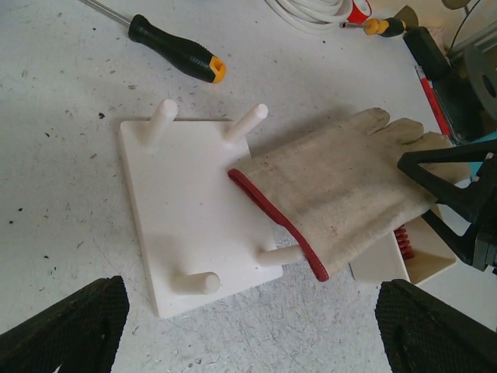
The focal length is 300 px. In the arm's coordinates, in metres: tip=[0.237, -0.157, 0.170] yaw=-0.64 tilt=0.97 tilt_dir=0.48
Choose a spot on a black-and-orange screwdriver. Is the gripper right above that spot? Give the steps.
Black-and-orange screwdriver: at (185, 54)
Where the gripper would land: (139, 306)
Error right in the picture ≈ 0.005 m
Error up in the picture ≈ 0.227 m
Picture right, in the arm's axes = (cos(yaw), sin(yaw)) = (cos(-0.64), sin(-0.64)) = (0.802, -0.597)
Picture up, in the arm's axes = (-sin(yaw), cos(yaw)) = (0.597, 0.802)
Move = error right * picture right + error up * picture up = 0.005 * (0.802, -0.597) + 0.227 * (0.597, 0.802) = (0.140, 0.179) m
New position = tip + move = (0.237, -0.157) + (0.140, 0.179) = (0.377, 0.022) m
Distance to move = sqrt(0.140^2 + 0.179^2) = 0.227 m
Lined up (within 0.02 m)? 0.227 >= 0.02, so no
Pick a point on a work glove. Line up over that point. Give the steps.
Work glove: at (334, 186)
Where the gripper would land: (139, 306)
Error right in the picture ≈ 0.141 m
Error up in the picture ≈ 0.102 m
Picture right, in the arm's axes = (cos(yaw), sin(yaw)) = (cos(-0.64), sin(-0.64)) = (0.802, -0.597)
Picture up, in the arm's axes = (-sin(yaw), cos(yaw)) = (0.597, 0.802)
Move = error right * picture right + error up * picture up = 0.141 * (0.802, -0.597) + 0.102 * (0.597, 0.802) = (0.174, -0.002) m
New position = tip + move = (0.237, -0.157) + (0.174, -0.002) = (0.411, -0.159) m
Distance to move = sqrt(0.174^2 + (-0.002)^2) = 0.174 m
Lined up before the move (within 0.02 m)? 0.174 >= 0.02, so no
